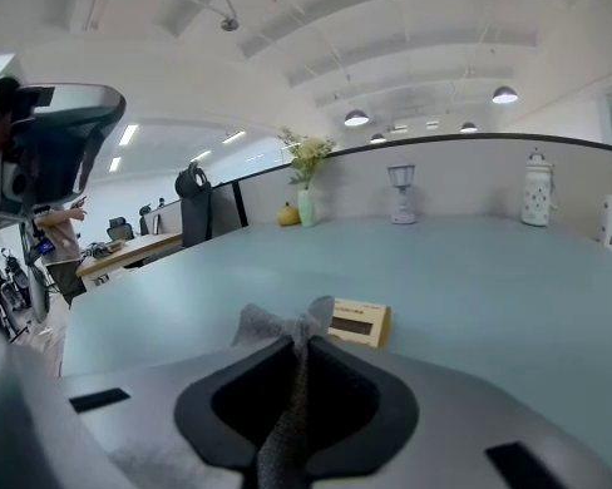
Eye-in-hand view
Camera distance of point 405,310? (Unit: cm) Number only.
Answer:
18.9
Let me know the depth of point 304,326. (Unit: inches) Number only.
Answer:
4.0
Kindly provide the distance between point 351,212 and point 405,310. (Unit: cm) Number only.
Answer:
53.3
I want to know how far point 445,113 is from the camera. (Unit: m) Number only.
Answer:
4.094
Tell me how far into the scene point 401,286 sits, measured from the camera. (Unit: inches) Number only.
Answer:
9.2
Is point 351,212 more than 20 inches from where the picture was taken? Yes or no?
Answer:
yes
